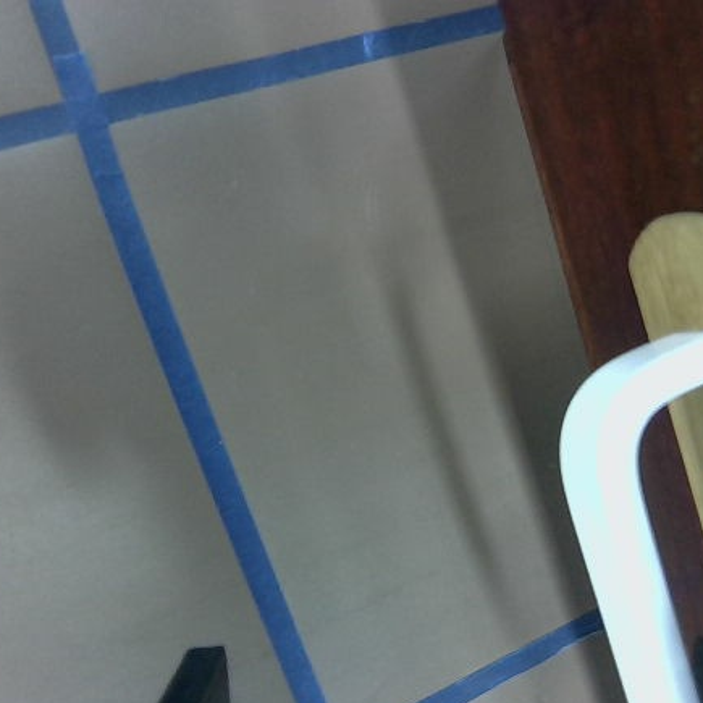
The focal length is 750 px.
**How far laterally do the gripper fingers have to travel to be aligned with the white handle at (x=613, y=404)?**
About 29 mm to the right, I think.

